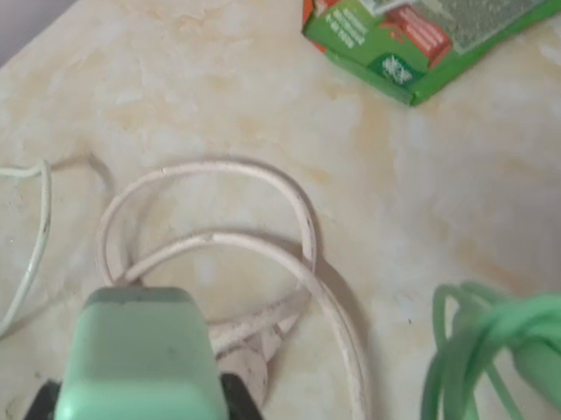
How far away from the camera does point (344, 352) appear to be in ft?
0.848

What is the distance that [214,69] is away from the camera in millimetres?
373

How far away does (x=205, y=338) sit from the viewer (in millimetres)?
94

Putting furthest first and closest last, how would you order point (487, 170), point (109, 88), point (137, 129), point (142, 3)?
point (142, 3) > point (109, 88) > point (137, 129) > point (487, 170)

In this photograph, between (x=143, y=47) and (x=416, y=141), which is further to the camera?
(x=143, y=47)

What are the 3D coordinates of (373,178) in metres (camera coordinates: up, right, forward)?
(0.019, 0.048, 0.310)

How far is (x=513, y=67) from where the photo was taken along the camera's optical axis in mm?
321

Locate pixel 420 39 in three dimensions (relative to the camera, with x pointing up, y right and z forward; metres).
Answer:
(0.101, 0.082, 0.333)

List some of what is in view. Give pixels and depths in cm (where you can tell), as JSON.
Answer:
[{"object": "coiled pink cord", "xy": [219, 196]}, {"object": "plug", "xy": [135, 336], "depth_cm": 8.9}, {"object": "green packet", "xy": [454, 1], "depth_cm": 33.8}]

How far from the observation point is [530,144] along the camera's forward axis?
30.0 centimetres

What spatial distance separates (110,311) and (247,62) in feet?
0.977

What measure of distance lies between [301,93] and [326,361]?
0.157 metres

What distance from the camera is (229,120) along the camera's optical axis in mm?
349

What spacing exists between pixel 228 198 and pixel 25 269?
0.496ft

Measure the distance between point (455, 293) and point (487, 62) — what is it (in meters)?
0.133

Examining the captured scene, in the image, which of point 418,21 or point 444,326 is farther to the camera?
point 418,21

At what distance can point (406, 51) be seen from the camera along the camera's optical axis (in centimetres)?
33.3

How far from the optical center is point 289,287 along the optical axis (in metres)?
0.292
